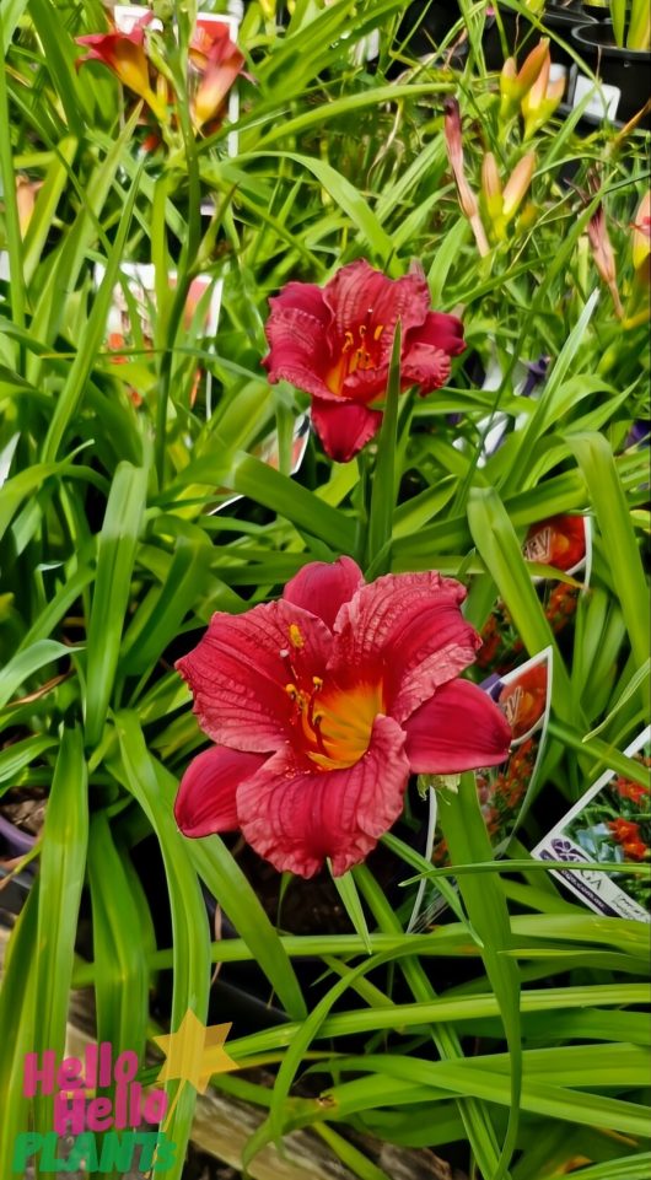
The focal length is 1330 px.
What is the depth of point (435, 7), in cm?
88.2
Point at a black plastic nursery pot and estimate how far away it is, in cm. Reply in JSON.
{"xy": [612, 76], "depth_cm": 87.8}
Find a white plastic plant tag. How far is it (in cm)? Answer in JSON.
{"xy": [505, 777], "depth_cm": 52.4}
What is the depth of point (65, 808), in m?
0.514
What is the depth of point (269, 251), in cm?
78.1
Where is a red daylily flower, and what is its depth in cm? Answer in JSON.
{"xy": [332, 712], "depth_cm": 47.0}
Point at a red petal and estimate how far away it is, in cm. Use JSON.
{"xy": [324, 806], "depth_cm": 41.1}
